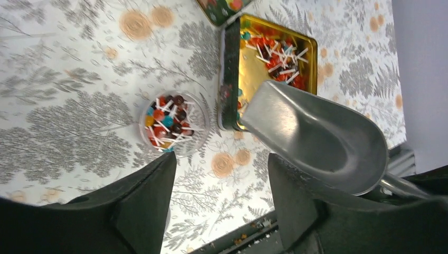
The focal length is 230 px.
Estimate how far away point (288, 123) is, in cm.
22.3
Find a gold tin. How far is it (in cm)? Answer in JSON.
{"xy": [252, 71], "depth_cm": 39.8}
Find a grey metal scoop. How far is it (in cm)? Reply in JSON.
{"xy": [328, 140], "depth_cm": 22.8}
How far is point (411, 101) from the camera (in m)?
0.676
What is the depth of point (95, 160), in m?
0.281
